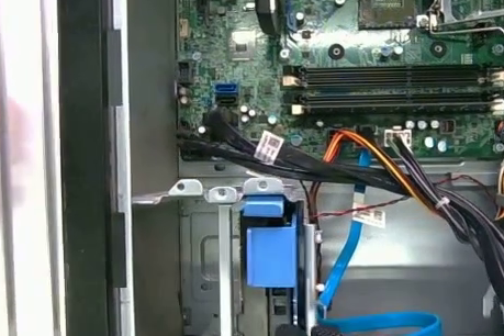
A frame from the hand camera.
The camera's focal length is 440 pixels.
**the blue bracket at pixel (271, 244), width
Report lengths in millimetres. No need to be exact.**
22 mm

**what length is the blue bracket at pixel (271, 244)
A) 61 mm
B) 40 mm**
B

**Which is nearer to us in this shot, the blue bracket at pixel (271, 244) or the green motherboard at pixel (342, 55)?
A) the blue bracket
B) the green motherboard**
A

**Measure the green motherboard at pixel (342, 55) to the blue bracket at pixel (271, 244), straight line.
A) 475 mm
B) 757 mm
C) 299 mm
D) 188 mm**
D

